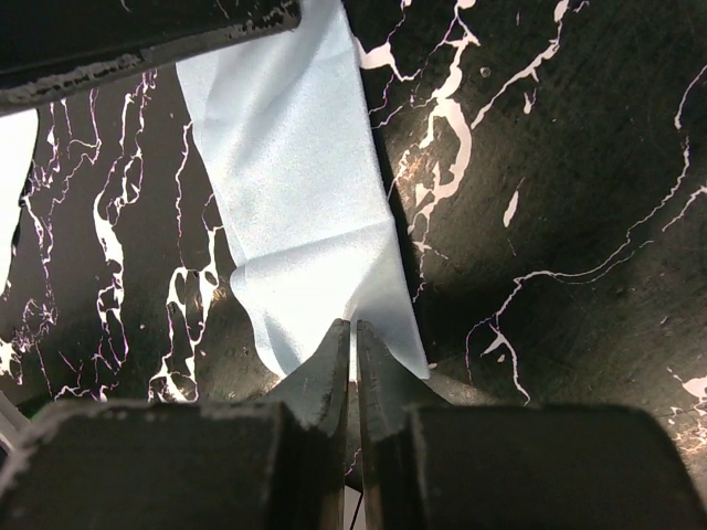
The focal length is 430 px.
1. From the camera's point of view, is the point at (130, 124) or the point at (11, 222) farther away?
point at (11, 222)
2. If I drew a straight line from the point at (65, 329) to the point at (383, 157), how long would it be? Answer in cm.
21.3
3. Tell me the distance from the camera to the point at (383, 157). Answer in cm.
13.4
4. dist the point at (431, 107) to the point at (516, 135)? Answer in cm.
2.5
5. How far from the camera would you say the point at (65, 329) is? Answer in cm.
24.0
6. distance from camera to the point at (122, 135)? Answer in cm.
18.2
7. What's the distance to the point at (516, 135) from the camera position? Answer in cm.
11.6
